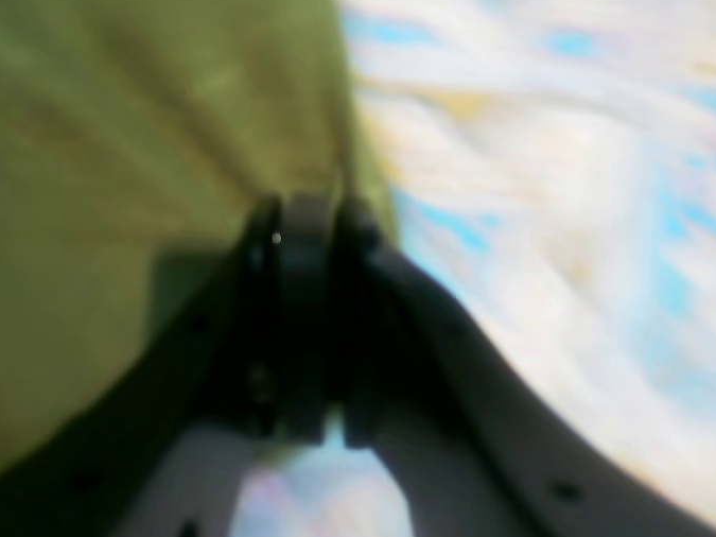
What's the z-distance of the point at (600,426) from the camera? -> Approx. 14.3 cm.
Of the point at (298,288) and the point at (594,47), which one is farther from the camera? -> The point at (594,47).
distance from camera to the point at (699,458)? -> Approx. 14.9 cm.
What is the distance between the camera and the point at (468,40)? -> Approx. 13.4 cm.
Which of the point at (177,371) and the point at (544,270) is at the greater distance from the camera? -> The point at (544,270).
